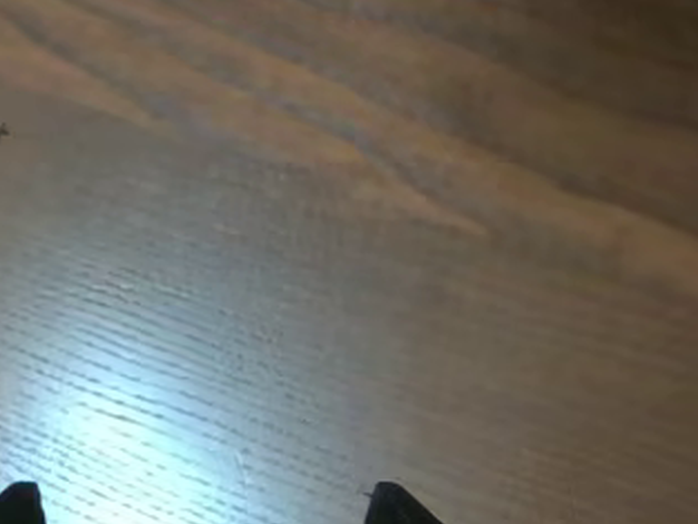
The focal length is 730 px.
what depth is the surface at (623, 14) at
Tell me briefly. Seen from the camera, the surface at (623, 14) lies at a depth of 227 millimetres.
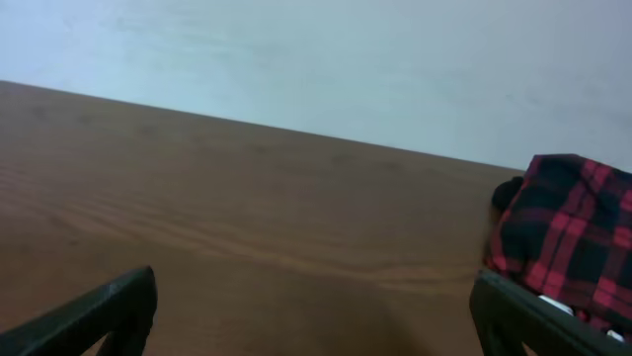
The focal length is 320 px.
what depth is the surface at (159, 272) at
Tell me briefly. Seen from the camera, the surface at (159, 272) lies at a depth of 297 millimetres.
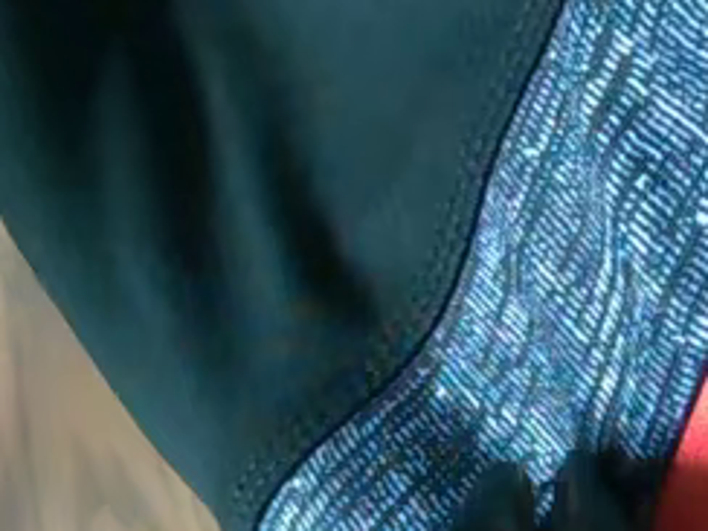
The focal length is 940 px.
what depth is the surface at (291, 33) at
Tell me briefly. Seen from the camera, the surface at (291, 33) lies at a depth of 161 millimetres.
